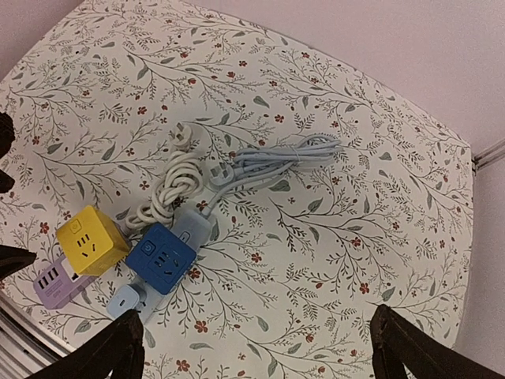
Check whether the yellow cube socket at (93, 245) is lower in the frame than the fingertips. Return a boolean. False.
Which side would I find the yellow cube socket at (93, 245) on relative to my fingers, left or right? That's left.
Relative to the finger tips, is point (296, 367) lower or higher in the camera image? In the camera image, point (296, 367) appears lower than the finger tips.
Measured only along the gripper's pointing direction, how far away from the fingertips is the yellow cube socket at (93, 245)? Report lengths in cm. Roughly 14.0 cm ahead of the tips.
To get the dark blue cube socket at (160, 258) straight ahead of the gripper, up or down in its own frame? Move down.
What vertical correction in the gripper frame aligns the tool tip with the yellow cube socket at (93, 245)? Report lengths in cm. The up/down offset of the yellow cube socket at (93, 245) from the tool axis, in the gripper's frame, is 7.4 cm down.
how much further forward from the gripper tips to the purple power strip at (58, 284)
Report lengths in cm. About 13.6 cm, forward only.
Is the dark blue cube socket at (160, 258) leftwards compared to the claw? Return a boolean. true
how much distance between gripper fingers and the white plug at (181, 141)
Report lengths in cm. 31.3 cm from the fingertips.
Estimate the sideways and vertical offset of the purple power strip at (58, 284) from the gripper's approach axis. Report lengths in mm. Shift 258 mm to the left and 144 mm down.
